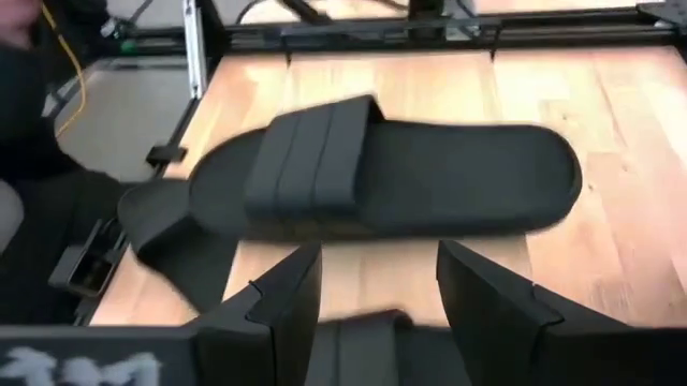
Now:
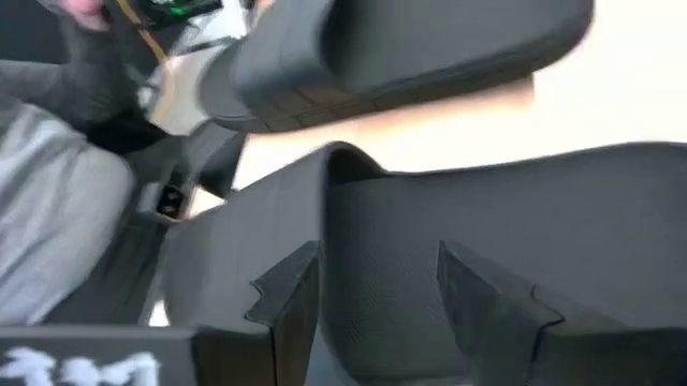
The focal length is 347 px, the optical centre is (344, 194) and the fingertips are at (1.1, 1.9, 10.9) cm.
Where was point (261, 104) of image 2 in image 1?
[268, 221]
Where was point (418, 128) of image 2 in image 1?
[426, 260]
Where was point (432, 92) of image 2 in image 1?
[439, 232]
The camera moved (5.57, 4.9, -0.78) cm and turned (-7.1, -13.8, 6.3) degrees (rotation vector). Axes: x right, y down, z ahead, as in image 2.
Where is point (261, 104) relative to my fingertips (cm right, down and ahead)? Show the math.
In image 1: (268, 221)
Lens distortion: small
Corrected for the turn = (268, 221) rotated by (7.1, 13.8, -6.3) degrees = (354, 181)
Shift in x = 354 - 261 = 93 px
Pixels from centre = 354 - 344 = 10 px
Depth = (focal length * move right - pixels from centre * move ahead) / shift = (347 * 5.57 - 10 * (-0.78)) / 93 = (1932.79 - (-7.8)) / 93 = 1940.59 / 93 = 20.9 cm
Right of the camera = (x - centre x) * depth / focal length = (261 - 344) * 20.9 / 347 = -5.0 cm
Down from the camera = (y - centre y) * depth / focal length = (104 - 194) * 20.9 / 347 = -5.4 cm
From the fingertips = (right, down, depth) - fingertips = (-5.0, -5.4, 20.9) - (1.1, 1.9, 10.9) = (-6.1, -7.3, 10.0) cm
Would closing now pinch that exact spot? no
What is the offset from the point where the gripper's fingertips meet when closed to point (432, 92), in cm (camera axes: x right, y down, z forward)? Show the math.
In image 1: (439, 232)
Lens distortion: small
Corrected for the turn = (439, 232) rotated by (7.1, 13.8, -6.3) degrees = (538, 174)
Shift in x = 538 - 432 = 106 px
Pixels from centre = 538 - 344 = 194 px
Depth = (focal length * move right - pixels from centre * move ahead) / shift = (347 * 5.57 - 194 * (-0.78)) / 106 = (1932.79 - (-151.32)) / 106 = 2084.11 / 106 = 19.7 cm
Right of the camera = (x - centre x) * depth / focal length = (432 - 344) * 19.7 / 347 = 5.0 cm
Down from the camera = (y - centre y) * depth / focal length = (92 - 194) * 19.7 / 347 = -5.8 cm
From the fingertips = (right, down, depth) - fingertips = (5.0, -5.8, 19.7) - (1.1, 1.9, 10.9) = (3.9, -7.7, 8.8) cm
Would closing now pinch that exact spot? no
